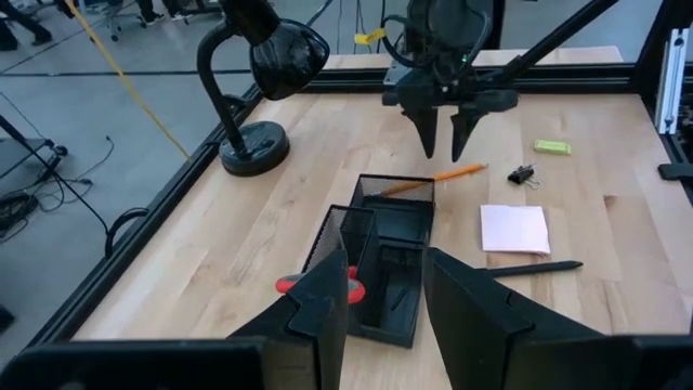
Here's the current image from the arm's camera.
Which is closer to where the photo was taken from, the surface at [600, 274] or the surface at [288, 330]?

The surface at [288, 330].

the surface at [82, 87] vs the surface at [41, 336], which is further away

The surface at [82, 87].

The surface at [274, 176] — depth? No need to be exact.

59 centimetres.

